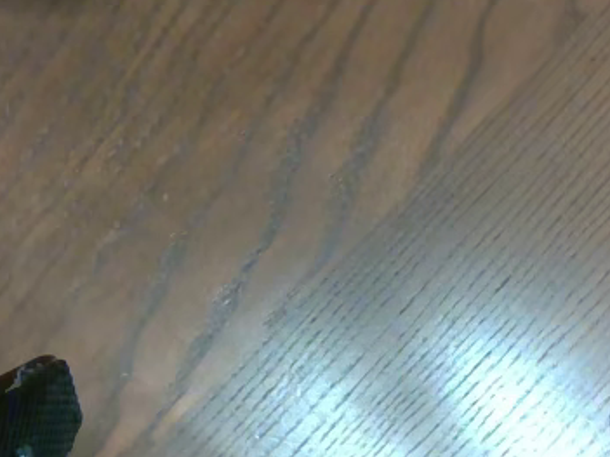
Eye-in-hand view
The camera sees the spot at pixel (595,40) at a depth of 18.9 centimetres.
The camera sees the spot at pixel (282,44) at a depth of 18.8 centimetres.
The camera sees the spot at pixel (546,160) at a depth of 20.0 centimetres.
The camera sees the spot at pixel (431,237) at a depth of 20.6 centimetres.
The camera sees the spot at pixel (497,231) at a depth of 20.6 centimetres.
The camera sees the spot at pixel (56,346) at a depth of 21.3 centimetres.
